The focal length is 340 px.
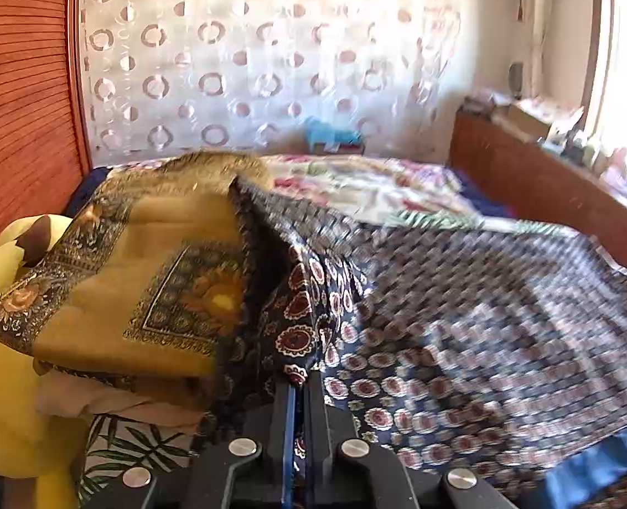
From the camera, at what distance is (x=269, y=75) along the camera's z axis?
1.719 meters

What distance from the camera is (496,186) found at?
177.8 cm

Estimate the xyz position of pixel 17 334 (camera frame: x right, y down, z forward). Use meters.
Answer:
(-0.181, 0.042, 0.147)

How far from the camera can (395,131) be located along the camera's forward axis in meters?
2.012

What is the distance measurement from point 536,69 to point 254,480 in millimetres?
2391

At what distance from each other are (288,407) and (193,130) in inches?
78.03

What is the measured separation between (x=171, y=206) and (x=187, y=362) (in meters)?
0.164

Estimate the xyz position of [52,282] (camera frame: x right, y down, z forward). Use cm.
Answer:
(-18.3, 1.3, 19.0)

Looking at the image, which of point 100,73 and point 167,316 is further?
point 100,73

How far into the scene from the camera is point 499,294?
298 mm

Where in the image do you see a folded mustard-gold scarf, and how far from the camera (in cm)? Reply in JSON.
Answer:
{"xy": [131, 303], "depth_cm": 18.3}

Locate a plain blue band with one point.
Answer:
(607, 463)

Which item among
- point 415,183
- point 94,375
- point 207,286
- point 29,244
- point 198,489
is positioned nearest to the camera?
point 198,489

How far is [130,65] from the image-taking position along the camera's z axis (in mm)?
1492

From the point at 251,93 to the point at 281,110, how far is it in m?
0.203

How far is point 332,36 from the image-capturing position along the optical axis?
1.654 meters

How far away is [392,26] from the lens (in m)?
1.647

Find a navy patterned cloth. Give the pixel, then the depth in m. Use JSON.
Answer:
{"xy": [501, 325], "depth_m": 0.264}

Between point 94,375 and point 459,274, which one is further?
point 459,274

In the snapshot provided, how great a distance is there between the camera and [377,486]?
0.058 meters
